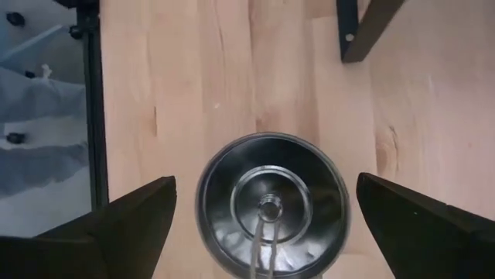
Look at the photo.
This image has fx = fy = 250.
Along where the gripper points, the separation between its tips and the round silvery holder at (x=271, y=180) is 11 millimeters.
